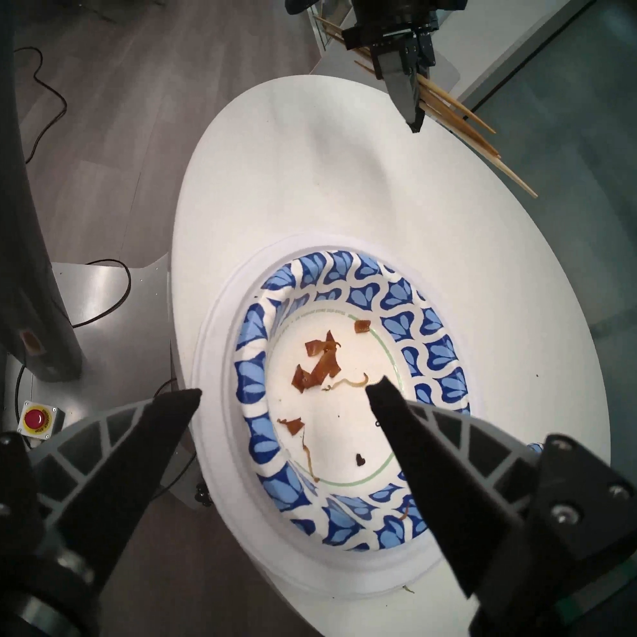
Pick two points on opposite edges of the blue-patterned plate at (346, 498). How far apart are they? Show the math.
Real size ≈ 17.4 cm
Edge pixels: (321, 251), (385, 548)
Apparent size = √((385 - 321)² + (548 - 251)²) = 304 px
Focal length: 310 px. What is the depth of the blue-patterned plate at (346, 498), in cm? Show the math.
Distance = focal length × real size / apparent size = 310 × 17.4 / 304 = 17.7 cm
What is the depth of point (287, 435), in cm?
18.7
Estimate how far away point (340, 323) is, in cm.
24.1
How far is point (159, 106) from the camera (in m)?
1.331
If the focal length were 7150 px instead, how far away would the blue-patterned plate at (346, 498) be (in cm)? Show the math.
Distance = focal length × real size / apparent size = 7150 × 17.4 / 304 = 409.2 cm
